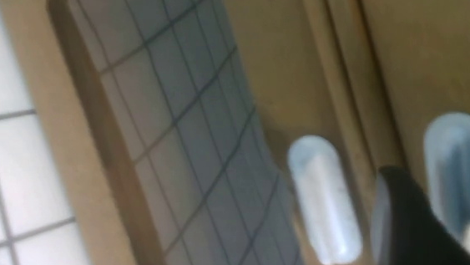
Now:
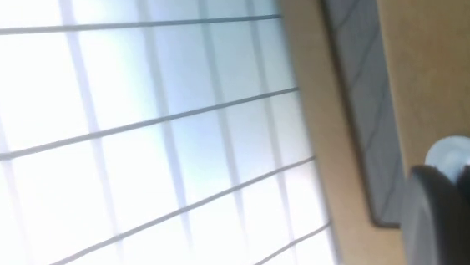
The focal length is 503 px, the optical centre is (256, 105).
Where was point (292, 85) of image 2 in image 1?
[69, 211]
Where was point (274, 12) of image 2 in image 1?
[31, 103]
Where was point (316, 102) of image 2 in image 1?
[99, 238]
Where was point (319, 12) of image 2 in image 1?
[79, 105]
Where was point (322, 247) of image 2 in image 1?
out of view
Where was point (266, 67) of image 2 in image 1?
[12, 192]
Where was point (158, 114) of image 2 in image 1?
out of view
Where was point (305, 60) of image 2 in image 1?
[75, 176]
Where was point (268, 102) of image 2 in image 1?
[14, 248]
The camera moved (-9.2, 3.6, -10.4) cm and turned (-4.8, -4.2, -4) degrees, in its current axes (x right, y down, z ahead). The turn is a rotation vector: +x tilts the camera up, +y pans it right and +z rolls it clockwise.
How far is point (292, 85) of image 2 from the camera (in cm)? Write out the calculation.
Match in image 1: (69, 211)
Lens distortion: small
Without the rotation = (69, 211) rotated by (4.8, 4.2, 4) degrees = (107, 154)
Disparity in x = 107 - 292 = -185 px
Pixels from centre = 107 - 256 = -149 px
Depth = (focal length * move right - pixels from centre * move ahead) / disparity = (503 * (-9.2) - (-149) * (-10.4)) / (-185) = (-4627.6 - 1549.6) / (-185) = -6177.2 / (-185) = 33.4 cm
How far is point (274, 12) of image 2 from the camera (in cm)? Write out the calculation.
Match in image 1: (31, 103)
Lens distortion: small
Without the rotation = (31, 103) rotated by (4.8, 4.2, 4) degrees = (75, 47)
Disparity in x = 75 - 274 = -199 px
Pixels from centre = 75 - 256 = -181 px
Depth = (focal length * move right - pixels from centre * move ahead) / disparity = (503 * (-9.2) - (-181) * (-10.4)) / (-199) = (-4627.6 - 1882.4) / (-199) = -6510 / (-199) = 32.7 cm
